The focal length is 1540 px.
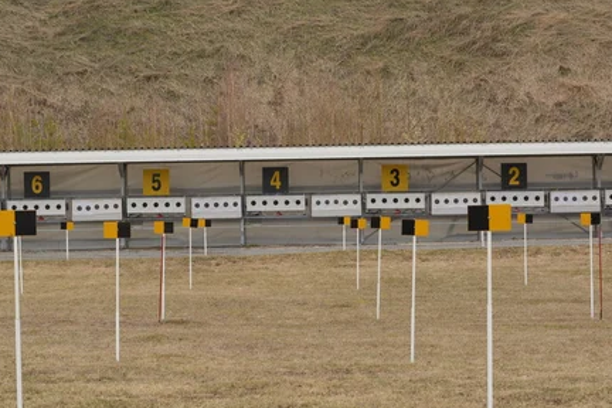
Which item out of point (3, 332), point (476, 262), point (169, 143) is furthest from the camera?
point (169, 143)

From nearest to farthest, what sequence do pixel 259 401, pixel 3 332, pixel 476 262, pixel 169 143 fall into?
pixel 259 401 → pixel 3 332 → pixel 476 262 → pixel 169 143

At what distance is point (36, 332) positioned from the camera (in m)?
24.2

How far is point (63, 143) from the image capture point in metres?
72.9

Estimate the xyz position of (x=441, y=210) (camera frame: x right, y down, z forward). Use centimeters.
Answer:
(396, 19, 4498)

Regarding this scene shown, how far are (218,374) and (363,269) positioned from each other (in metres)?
21.9

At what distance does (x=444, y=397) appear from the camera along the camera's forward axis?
51.0 ft

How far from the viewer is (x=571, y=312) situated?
2701 centimetres

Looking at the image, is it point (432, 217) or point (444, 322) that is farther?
point (432, 217)

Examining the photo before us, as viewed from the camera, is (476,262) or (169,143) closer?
(476,262)

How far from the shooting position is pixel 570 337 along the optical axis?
21.9 m

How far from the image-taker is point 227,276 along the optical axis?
126ft

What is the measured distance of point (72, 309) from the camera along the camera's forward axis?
2956cm

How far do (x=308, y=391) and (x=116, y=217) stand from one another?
28958 millimetres

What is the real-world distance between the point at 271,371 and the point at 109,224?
4.15 meters

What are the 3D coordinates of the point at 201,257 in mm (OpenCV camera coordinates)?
(-2859, 1459, 42147)

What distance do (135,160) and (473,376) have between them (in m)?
27.0

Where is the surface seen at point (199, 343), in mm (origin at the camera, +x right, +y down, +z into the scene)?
(-1512, 1973, 21684)

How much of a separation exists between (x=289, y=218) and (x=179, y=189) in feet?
11.2

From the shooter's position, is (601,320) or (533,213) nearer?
(601,320)

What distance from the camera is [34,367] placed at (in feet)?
61.5

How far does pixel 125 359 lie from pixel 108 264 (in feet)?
69.9

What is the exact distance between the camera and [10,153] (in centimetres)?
4319
